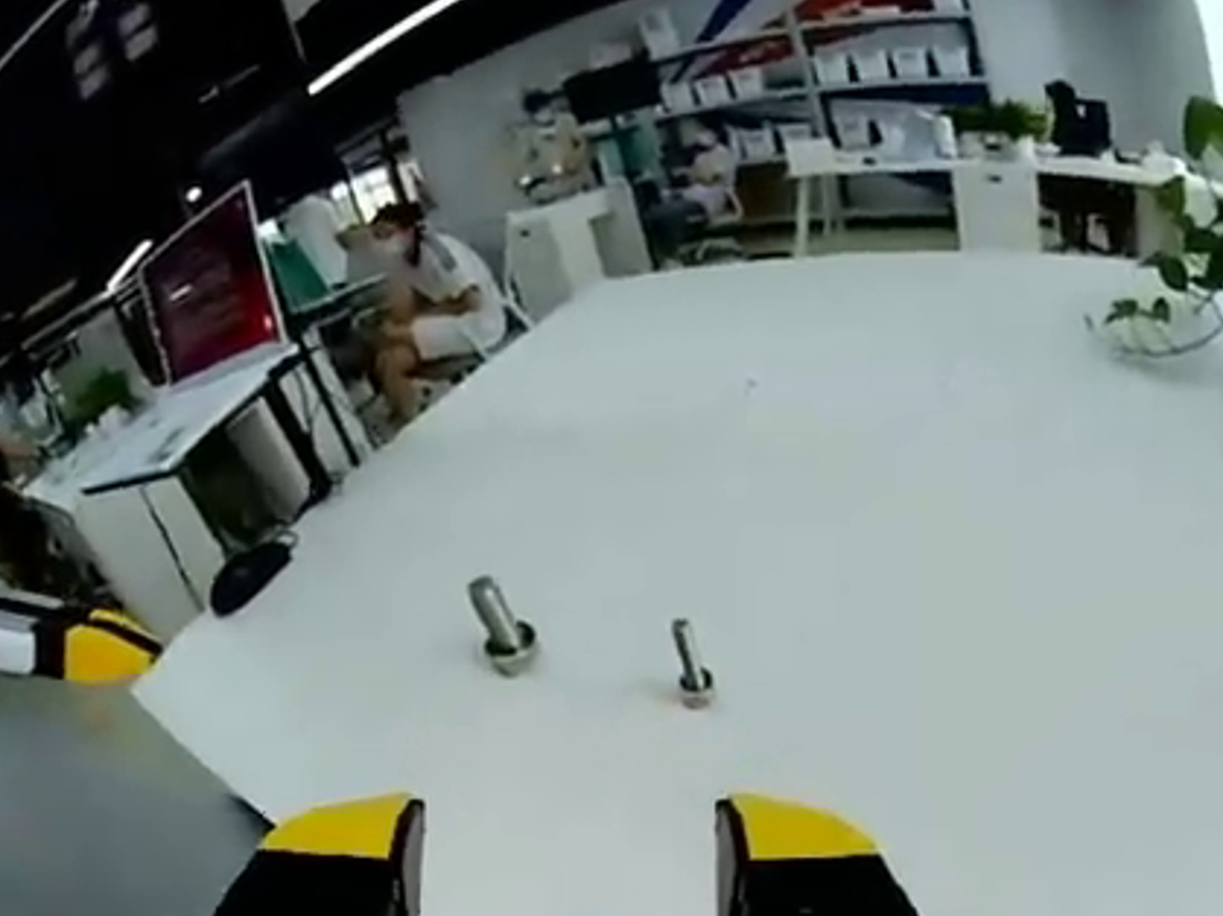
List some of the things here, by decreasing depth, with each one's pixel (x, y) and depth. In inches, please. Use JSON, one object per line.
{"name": "white storage box", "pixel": [754, 144], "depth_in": 200.4}
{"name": "white storage box", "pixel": [658, 33], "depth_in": 187.4}
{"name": "white storage box", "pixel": [836, 65], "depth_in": 161.4}
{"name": "computer monitor", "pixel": [629, 86], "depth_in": 145.5}
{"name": "white desk", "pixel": [179, 514], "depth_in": 79.8}
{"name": "computer monitor", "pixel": [214, 301], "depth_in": 31.2}
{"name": "black computer mouse", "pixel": [246, 573], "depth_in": 24.7}

